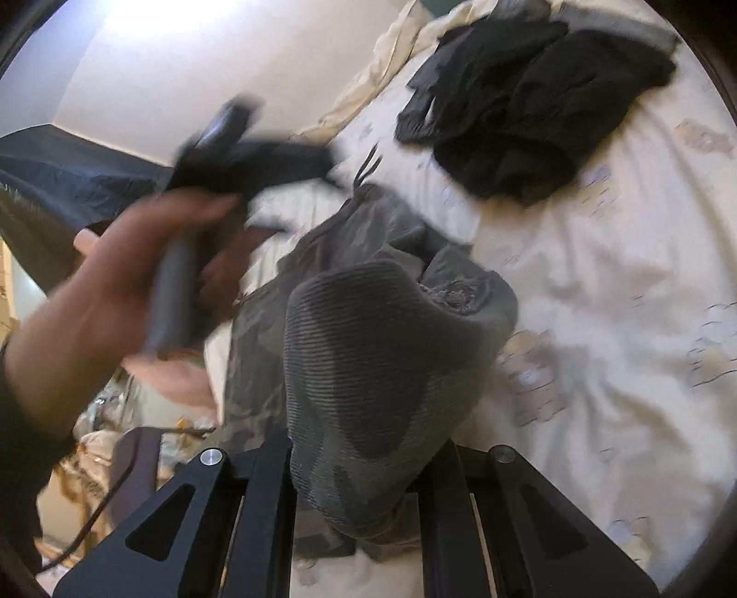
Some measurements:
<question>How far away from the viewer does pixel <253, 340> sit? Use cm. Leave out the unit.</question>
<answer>47.3</answer>
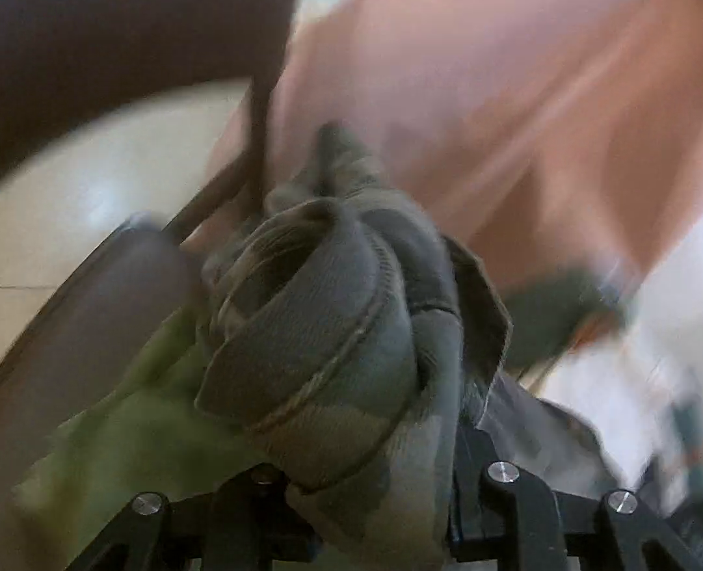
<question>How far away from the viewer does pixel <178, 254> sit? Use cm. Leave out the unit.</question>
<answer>34.5</answer>
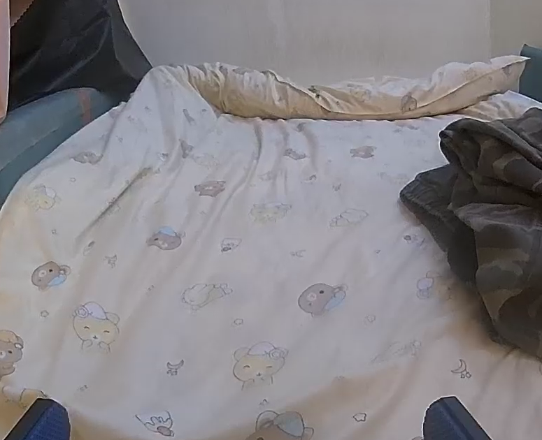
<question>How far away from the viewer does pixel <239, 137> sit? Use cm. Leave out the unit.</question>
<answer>100.1</answer>
